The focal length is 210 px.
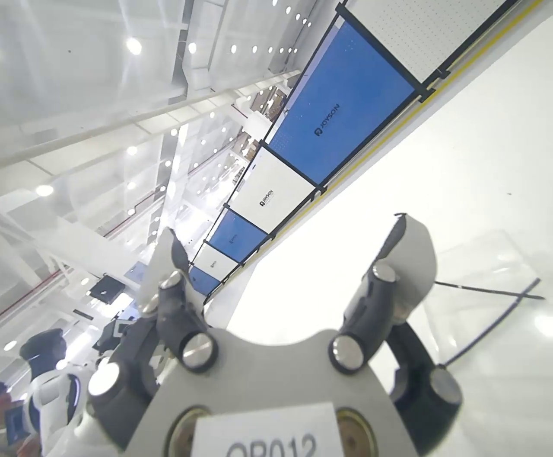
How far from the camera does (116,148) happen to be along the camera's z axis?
5.44 m

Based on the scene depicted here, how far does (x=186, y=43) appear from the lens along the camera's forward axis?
699.4cm

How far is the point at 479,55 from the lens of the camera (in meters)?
1.40

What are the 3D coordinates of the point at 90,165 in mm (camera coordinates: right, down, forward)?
(-5013, -1404, 5038)

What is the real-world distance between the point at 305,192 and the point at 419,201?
2642mm

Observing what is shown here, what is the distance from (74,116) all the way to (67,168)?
1601 mm

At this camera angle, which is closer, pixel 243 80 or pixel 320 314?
pixel 320 314

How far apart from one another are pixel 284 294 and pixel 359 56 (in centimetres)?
226.3

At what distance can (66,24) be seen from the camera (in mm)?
4122

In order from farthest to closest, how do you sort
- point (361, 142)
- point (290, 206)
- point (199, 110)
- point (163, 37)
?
point (199, 110) → point (163, 37) → point (290, 206) → point (361, 142)

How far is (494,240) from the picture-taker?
0.18 m

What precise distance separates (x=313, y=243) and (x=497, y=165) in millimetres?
356

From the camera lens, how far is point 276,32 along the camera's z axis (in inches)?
358.21

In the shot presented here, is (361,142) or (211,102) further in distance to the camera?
(211,102)

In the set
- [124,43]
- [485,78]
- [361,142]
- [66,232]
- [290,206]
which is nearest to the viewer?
[485,78]

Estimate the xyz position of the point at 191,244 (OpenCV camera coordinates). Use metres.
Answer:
(-3.409, 0.981, 7.434)

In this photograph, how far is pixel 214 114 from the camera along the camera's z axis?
8.58 meters

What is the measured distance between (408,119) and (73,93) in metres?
7.48

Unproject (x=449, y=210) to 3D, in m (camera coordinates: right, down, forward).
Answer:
(0.206, -0.009, 0.236)

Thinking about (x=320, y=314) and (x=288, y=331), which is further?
(x=288, y=331)

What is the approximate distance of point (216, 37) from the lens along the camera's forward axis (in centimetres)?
765.9

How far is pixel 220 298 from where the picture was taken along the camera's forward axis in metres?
4.08

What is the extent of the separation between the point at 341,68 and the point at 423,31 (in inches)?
24.95
